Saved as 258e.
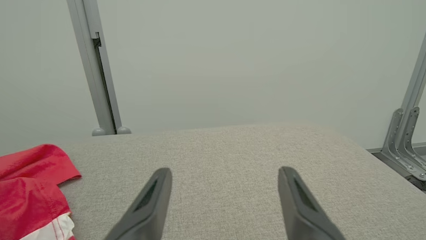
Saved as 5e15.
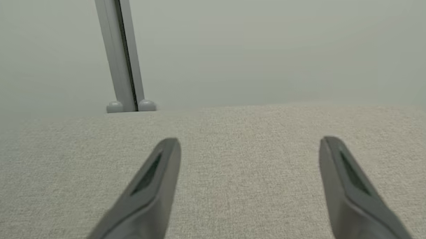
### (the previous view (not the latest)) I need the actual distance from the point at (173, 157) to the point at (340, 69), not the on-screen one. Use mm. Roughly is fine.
689

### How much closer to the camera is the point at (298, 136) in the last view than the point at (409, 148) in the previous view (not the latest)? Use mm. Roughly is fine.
608

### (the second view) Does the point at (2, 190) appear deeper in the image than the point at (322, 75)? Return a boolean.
False

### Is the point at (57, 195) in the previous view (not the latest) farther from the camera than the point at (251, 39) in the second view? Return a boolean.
False

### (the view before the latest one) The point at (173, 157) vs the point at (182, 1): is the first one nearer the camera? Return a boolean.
True

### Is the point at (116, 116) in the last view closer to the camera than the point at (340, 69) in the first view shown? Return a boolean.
True

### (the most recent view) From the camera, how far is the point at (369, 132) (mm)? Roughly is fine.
399

